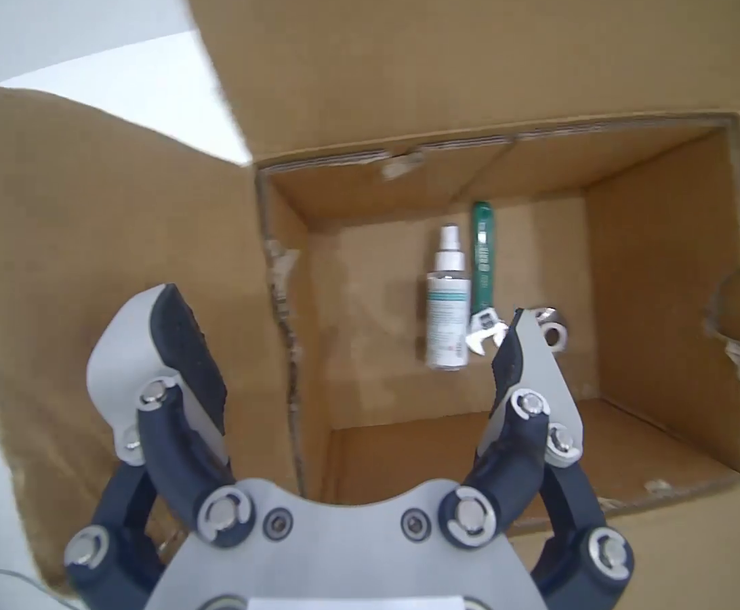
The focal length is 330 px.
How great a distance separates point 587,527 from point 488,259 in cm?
28.4

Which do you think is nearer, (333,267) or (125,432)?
(125,432)

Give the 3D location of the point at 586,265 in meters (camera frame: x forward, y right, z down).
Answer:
(0.340, 0.224, -0.041)

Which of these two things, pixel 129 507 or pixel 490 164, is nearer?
pixel 129 507

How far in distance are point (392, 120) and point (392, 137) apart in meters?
0.01

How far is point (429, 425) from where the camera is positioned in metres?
0.34

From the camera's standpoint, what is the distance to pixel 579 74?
0.15m

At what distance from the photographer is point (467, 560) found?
53mm

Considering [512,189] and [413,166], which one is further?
[512,189]

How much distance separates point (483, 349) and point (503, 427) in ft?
0.88

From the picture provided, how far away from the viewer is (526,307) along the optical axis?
34.3 cm

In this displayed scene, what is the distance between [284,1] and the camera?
10.8cm

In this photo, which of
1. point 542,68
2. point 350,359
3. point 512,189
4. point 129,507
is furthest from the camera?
point 350,359

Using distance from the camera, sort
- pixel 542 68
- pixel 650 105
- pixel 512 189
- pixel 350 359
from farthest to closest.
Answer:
pixel 350 359, pixel 512 189, pixel 650 105, pixel 542 68

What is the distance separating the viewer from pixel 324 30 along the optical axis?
0.389 ft

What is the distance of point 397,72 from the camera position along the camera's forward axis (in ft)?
0.46

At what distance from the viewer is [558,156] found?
220mm

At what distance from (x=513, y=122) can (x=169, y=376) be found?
0.652 feet

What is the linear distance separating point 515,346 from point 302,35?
14.0cm

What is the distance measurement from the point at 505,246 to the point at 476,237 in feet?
0.12

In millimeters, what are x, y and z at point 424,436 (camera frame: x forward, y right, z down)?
(319, 53, 127)

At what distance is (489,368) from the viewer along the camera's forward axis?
1.148 feet

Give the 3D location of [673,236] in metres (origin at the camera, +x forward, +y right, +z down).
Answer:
(0.237, 0.225, -0.051)
